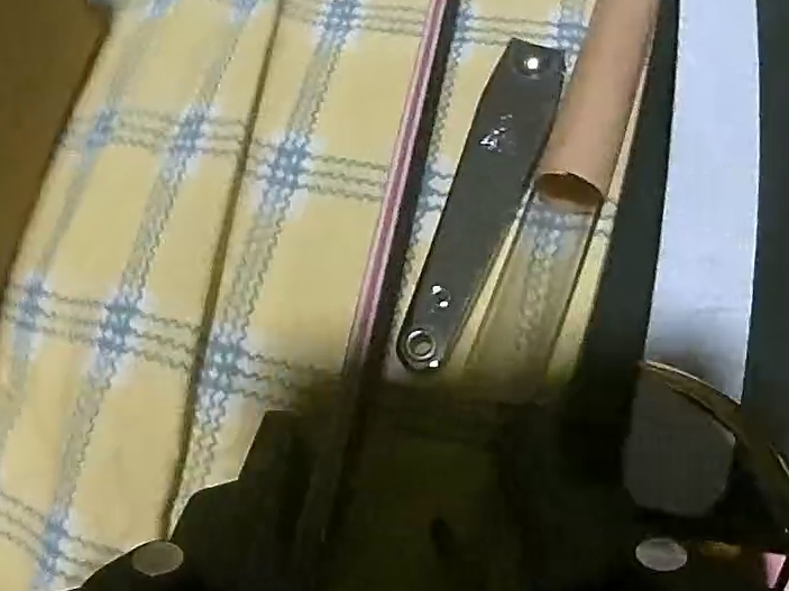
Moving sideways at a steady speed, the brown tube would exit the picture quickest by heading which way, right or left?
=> right
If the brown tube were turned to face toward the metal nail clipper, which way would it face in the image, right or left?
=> left
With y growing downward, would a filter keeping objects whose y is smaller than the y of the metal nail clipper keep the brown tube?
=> yes
